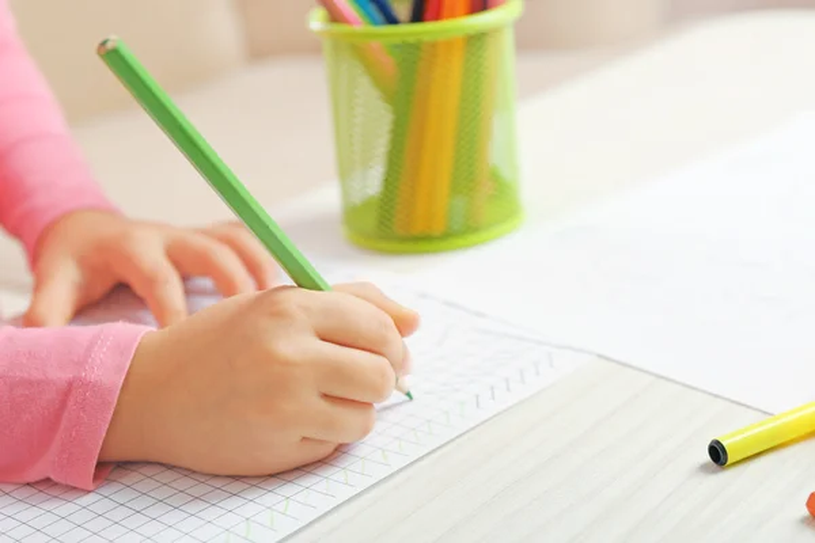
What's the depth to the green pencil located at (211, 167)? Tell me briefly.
Looking through the camera, the green pencil located at (211, 167) is about 563 mm away.
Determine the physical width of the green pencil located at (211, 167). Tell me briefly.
To fit around the green pencil located at (211, 167), the fingers should spread 7 mm.
